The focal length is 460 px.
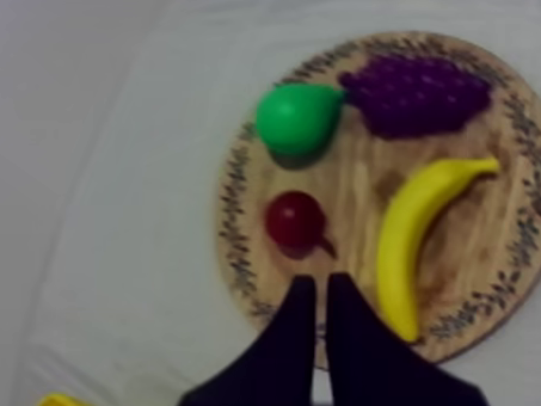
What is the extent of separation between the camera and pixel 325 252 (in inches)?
16.11

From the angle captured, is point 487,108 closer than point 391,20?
Yes

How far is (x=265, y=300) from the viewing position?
0.411 m

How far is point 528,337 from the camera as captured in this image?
29.8 centimetres

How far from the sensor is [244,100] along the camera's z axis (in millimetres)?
531

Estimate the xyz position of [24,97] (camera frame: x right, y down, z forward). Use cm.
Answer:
(-33.9, -14.3, 55.5)

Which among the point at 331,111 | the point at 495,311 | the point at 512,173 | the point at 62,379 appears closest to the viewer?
the point at 495,311

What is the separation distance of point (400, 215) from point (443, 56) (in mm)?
179

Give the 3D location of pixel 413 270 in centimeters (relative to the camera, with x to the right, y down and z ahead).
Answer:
(11.6, 5.5, 36.1)

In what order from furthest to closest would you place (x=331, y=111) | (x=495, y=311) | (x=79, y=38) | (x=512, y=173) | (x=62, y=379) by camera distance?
(x=79, y=38)
(x=62, y=379)
(x=331, y=111)
(x=512, y=173)
(x=495, y=311)

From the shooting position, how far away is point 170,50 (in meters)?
0.648

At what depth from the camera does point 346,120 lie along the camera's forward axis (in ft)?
1.475

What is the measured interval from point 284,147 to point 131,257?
242 millimetres

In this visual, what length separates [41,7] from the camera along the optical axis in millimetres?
544

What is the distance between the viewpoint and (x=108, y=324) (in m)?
0.524

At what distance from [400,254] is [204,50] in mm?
411

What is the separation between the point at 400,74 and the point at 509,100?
4.00 inches

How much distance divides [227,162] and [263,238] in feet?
0.325

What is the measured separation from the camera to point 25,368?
0.587 m

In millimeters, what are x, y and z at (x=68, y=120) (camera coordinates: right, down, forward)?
(-295, -119, 618)

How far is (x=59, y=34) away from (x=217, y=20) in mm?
231

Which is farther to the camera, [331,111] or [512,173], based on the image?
[331,111]
